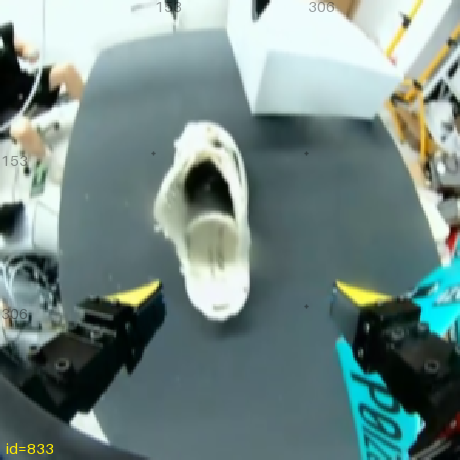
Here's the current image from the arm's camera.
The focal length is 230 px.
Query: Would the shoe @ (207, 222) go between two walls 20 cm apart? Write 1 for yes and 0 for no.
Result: 1
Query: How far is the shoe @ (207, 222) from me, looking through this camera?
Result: The camera is 23.2 cm from the shoe @ (207, 222).
